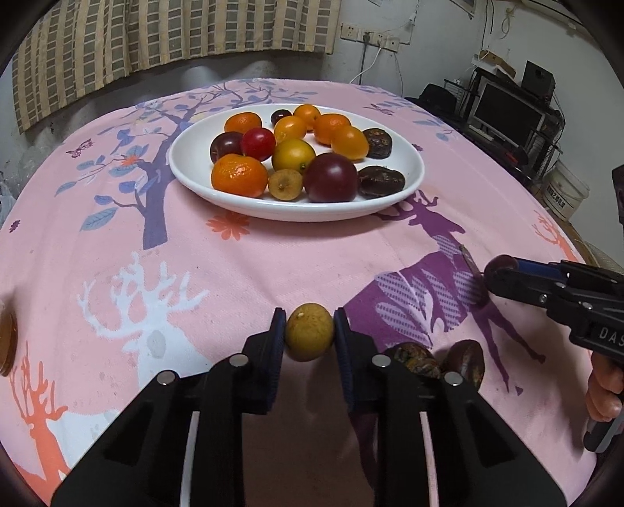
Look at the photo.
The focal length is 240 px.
- point (x=381, y=258) or point (x=301, y=123) farther away: point (x=301, y=123)
- point (x=302, y=161) vs point (x=289, y=59) farther: point (x=289, y=59)
- point (x=133, y=100) farther than point (x=112, y=269) by: 48.7 cm
- point (x=497, y=249) distance from lens: 18.9 cm
- spatial distance point (x=302, y=161) to point (x=497, y=249): 20.8 cm
